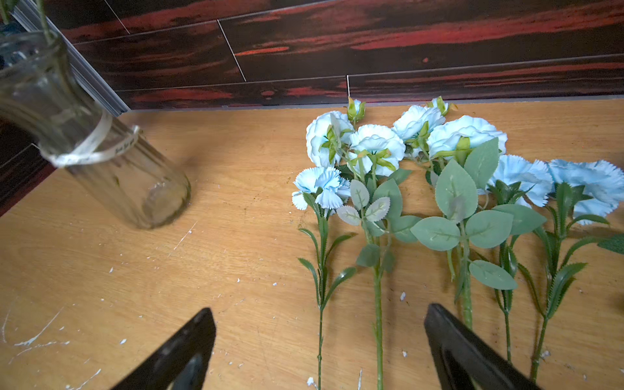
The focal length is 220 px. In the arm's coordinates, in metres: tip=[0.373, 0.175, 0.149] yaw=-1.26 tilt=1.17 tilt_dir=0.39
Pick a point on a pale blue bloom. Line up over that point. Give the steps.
Pale blue bloom: pixel (317, 177)
Where the gripper would land: (344, 356)
Error right in the image ~ -0.014 m
Error up in the image ~ 0.157 m
Image right, in the arm's axes = (cos(yaw), sin(yaw)) = (cos(-1.26), sin(-1.26)) = (0.306, -0.952)
Image up, in the arm's axes = (-sin(yaw), cos(yaw)) = (0.952, 0.306)
Move = error right * image right + error up * image up = -0.014 * (0.306, -0.952) + 0.157 * (0.952, 0.306) = (0.145, 0.061) m
Goal = tip + move = (0.373, 0.175) + (0.145, 0.061) = (0.518, 0.236) m
Distance to move = sqrt(0.145**2 + 0.061**2) = 0.157 m
Lined up before the move (within 0.02 m)? 0.157 >= 0.02, so no
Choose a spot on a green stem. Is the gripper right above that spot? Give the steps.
Green stem: pixel (540, 343)
Where the gripper would land: (344, 356)
Error right in the image ~ 0.162 m
Error up in the image ~ 0.006 m
Image right, in the arm's axes = (cos(yaw), sin(yaw)) = (cos(-1.26), sin(-1.26)) = (0.306, -0.952)
Image up, in the arm's axes = (-sin(yaw), cos(yaw)) = (0.952, 0.306)
Move = error right * image right + error up * image up = 0.162 * (0.306, -0.952) + 0.006 * (0.952, 0.306) = (0.055, -0.152) m
Goal = tip + move = (0.373, 0.175) + (0.055, -0.152) = (0.428, 0.023) m
Distance to move = sqrt(0.055**2 + (-0.152)**2) = 0.162 m
Lined up (within 0.02 m)? 0.162 >= 0.02, so no
